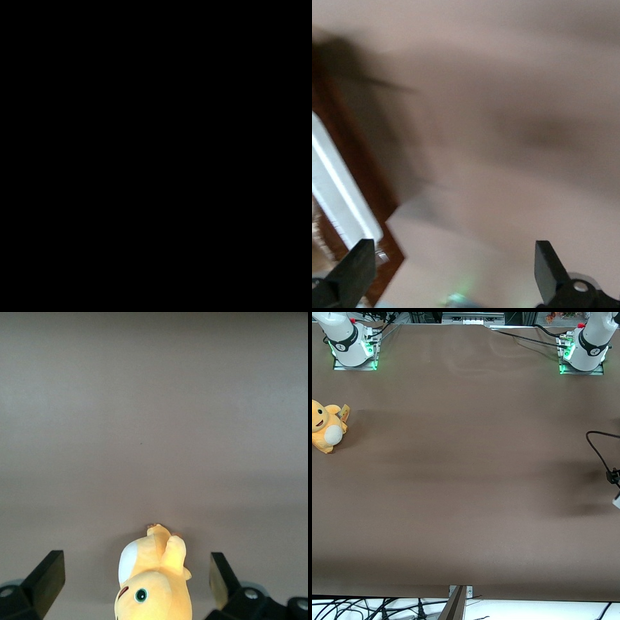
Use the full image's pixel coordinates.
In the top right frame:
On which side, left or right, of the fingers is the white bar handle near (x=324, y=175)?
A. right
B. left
B
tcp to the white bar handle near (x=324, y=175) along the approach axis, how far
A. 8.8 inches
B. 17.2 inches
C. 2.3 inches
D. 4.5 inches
D
